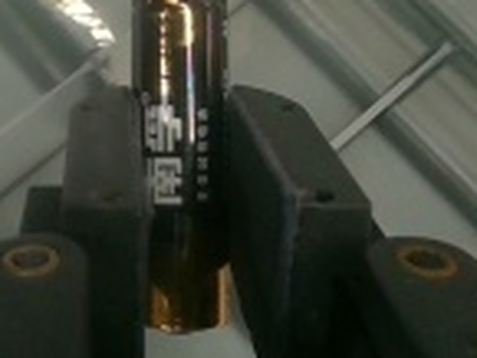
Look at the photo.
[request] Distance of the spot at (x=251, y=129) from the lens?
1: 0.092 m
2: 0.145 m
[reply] 1
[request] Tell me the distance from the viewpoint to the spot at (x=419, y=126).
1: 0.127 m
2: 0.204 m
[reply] 2
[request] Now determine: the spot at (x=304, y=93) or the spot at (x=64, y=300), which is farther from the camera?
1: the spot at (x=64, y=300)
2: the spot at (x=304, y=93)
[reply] 2
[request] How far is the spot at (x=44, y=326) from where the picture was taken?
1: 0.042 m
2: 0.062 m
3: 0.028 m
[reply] 2
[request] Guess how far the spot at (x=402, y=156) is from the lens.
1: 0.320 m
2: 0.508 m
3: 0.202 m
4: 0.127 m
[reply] 3
